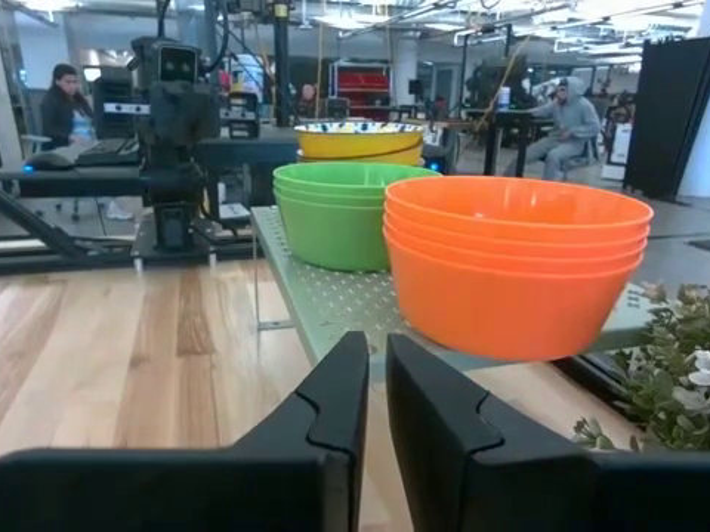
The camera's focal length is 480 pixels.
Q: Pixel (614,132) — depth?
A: The scene depth at pixel (614,132) is 4.97 m.
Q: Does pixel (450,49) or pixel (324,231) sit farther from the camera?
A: Of pixel (450,49) and pixel (324,231), the one with the larger depth is pixel (450,49).
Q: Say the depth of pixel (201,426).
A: Pixel (201,426) is at a depth of 0.37 m.
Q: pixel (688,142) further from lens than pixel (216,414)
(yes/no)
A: yes
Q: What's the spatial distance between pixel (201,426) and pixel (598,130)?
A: Pixel (598,130) lies at a distance from pixel (201,426) of about 4.96 m.
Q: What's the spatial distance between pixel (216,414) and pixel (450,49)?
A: The actual distance between pixel (216,414) and pixel (450,49) is close to 4.47 m.
